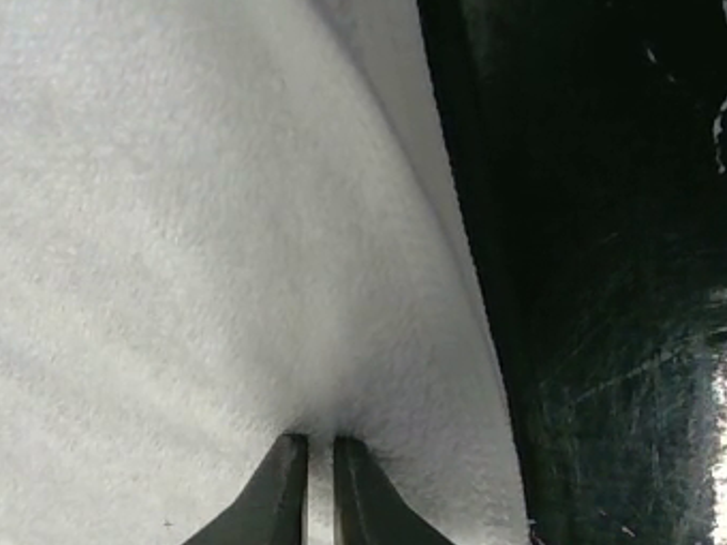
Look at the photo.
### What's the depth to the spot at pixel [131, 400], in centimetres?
Approximately 15.7 cm.

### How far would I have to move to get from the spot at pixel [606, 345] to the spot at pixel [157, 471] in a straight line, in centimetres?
Approximately 9.7 cm.

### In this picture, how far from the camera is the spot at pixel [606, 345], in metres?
Approximately 0.117 m.

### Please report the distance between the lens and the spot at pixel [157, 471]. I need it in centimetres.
Approximately 16.9 cm.

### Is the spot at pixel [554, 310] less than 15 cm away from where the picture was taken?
Yes.

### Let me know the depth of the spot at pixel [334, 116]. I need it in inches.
Approximately 4.3 in.

